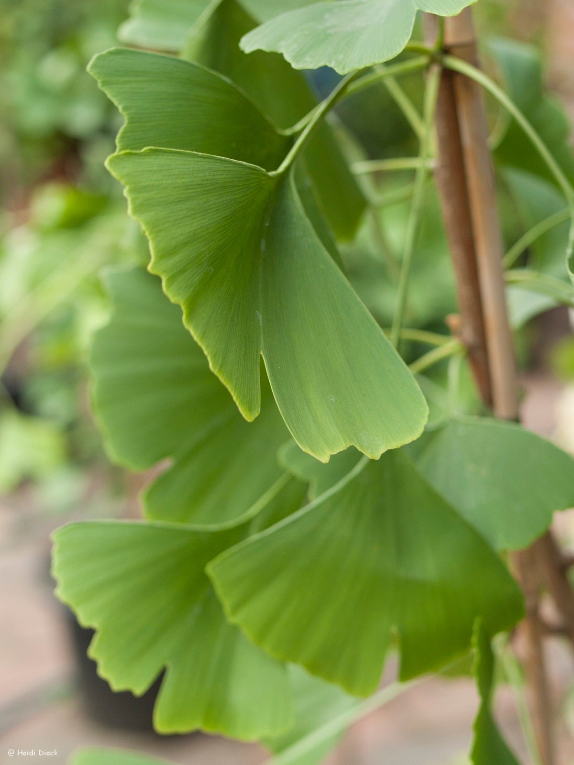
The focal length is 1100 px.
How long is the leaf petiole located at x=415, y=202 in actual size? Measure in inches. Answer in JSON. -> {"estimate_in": 2.8}
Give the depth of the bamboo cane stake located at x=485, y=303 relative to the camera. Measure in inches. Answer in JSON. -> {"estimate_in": 11.4}
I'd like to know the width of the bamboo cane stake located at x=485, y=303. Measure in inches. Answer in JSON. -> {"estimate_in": 0.4}
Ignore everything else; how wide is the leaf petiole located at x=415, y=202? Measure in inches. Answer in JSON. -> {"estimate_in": 0.1}
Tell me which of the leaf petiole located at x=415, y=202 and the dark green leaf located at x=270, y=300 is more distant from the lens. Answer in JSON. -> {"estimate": "leaf petiole"}
